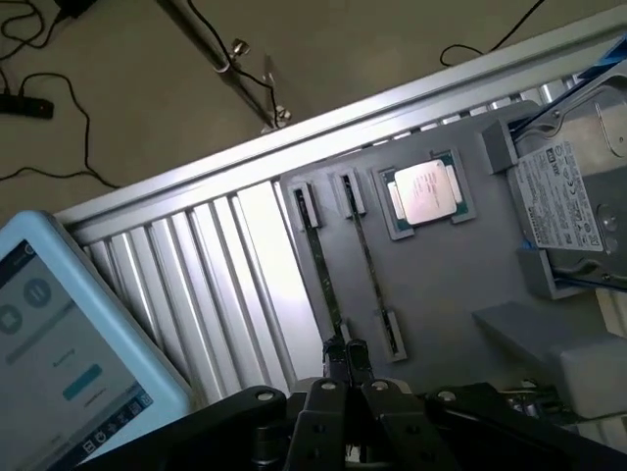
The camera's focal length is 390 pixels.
Give me the range from the camera to the spot at pixel 479,361. Write numbers in words.
Answer: Twenty-nine centimetres.
Would the spot at pixel 267,67 be farther from the viewpoint than the spot at pixel 454,252? Reply YES or NO.
Answer: YES.
How far away from the viewer does the spot at pixel 613,297 sit? Write numbers in words.
Answer: Twenty-nine centimetres.
i need the depth for the spot at pixel 215,94
Write numbers in words.
Answer: One hundred twenty-one centimetres.
Depth reading at the spot at pixel 19,351? Write numbers in words.
Answer: Thirty-one centimetres.
Report the point-to-point distance between the spot at pixel 215,94 and the spot at pixel 19,351. Write numbers in words.
Answer: One hundred six centimetres.
For this image, determine the depth of the spot at pixel 598,266. Write numbers in words.
Answer: Twenty centimetres.
Q: distance between the spot at pixel 598,266 and the spot at pixel 613,297? Write numbers in words.
Answer: Twelve centimetres.
